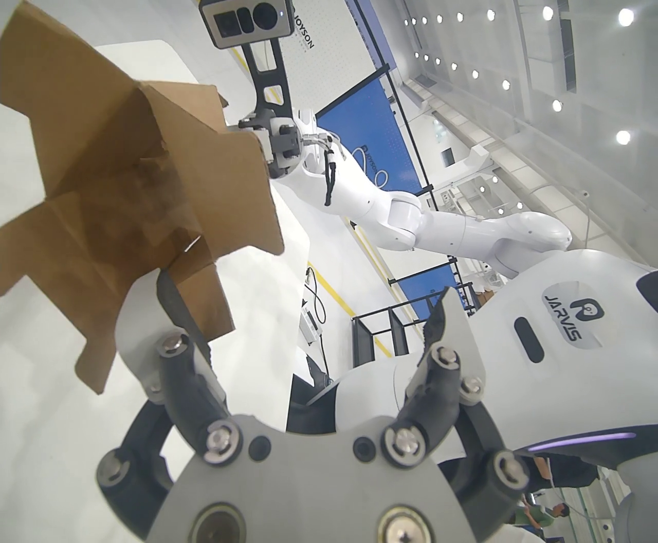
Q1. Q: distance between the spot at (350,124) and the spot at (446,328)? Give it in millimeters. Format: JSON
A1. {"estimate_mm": 3029}

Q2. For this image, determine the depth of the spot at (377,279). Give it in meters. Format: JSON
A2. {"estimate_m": 3.578}

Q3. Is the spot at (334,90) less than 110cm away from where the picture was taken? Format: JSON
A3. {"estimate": false}

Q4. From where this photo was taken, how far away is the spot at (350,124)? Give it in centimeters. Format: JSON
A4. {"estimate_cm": 261.0}

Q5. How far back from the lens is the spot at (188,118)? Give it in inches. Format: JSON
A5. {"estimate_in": 3.1}

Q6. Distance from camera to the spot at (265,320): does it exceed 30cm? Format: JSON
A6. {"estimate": true}

